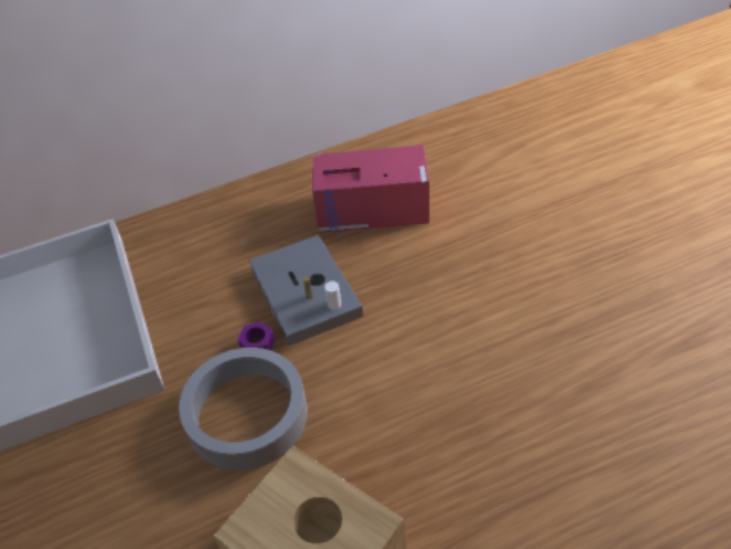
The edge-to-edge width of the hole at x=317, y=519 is 1.2 in.
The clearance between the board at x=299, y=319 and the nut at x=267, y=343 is 0.3 in.
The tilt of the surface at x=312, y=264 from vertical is 90 degrees.
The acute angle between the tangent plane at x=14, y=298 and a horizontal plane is 0 degrees.
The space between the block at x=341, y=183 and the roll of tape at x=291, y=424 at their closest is 6.2 in.
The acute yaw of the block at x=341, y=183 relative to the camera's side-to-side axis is 2 degrees.
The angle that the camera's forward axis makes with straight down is 43 degrees.
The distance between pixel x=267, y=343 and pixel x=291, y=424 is 3.5 in.
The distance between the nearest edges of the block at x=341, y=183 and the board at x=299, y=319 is 0.7 in.
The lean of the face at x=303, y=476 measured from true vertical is 90 degrees.
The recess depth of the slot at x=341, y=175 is 0.2 in.
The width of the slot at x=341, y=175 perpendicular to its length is 0.7 in.
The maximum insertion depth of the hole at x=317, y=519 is 0.9 in.
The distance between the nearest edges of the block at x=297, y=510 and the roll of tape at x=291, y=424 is 0.9 in.
